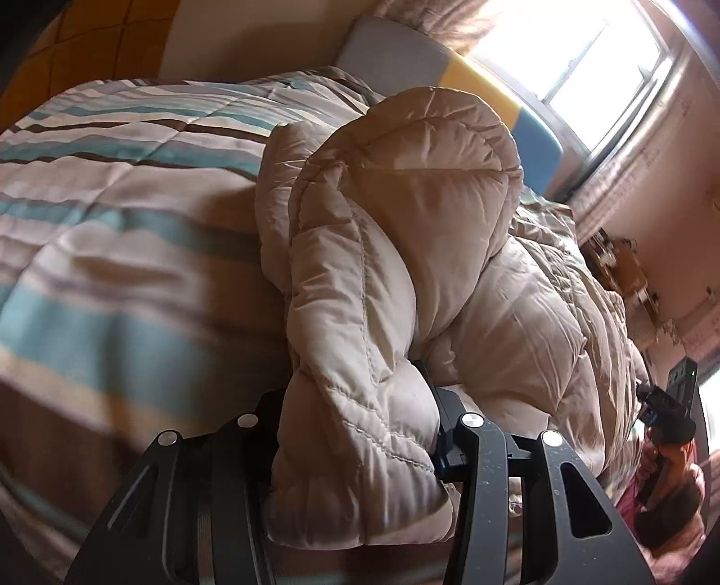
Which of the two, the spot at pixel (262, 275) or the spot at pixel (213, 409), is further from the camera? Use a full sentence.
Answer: Comparing the spot at pixel (262, 275) with the spot at pixel (213, 409), the object at greater depth is the spot at pixel (262, 275).
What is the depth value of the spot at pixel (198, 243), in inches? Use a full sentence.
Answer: The distance from the camera to the spot at pixel (198, 243) comes out to 6.1 inches.
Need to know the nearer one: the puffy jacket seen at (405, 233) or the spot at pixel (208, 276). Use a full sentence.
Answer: In the comparison between the puffy jacket seen at (405, 233) and the spot at pixel (208, 276), the closer to the camera is the puffy jacket seen at (405, 233).
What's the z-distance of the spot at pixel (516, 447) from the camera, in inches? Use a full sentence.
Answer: The spot at pixel (516, 447) has a depth from the camera of 2.6 inches.
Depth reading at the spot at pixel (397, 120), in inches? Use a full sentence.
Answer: The picture puts the spot at pixel (397, 120) at a depth of 3.7 inches.
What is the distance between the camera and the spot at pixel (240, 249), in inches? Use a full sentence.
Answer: From the lens, the spot at pixel (240, 249) is about 6.5 inches away.
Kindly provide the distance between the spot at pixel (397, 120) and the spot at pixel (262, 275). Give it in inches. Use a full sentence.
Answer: The spot at pixel (262, 275) lies at a distance from the spot at pixel (397, 120) of about 4.5 inches.
